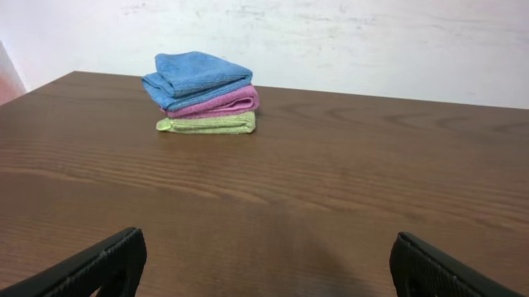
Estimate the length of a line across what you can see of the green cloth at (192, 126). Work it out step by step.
Real span ≈ 15.4 cm
Opposite edges: (158, 129), (254, 121)
Span in the image = √((254 - 158)² + (129 - 121)²) = 96 px
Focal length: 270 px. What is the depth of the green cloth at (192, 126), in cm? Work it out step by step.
Distance from the camera = focal length × real span / span in the image = 270 × 15.4 / 96 = 43.3 cm
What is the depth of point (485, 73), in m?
0.563
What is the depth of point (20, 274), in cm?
23.7
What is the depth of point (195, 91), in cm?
40.9
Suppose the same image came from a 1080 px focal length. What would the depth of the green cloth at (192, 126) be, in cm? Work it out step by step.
Distance from the camera = focal length × real span / span in the image = 1080 × 15.4 / 96 = 173.2 cm
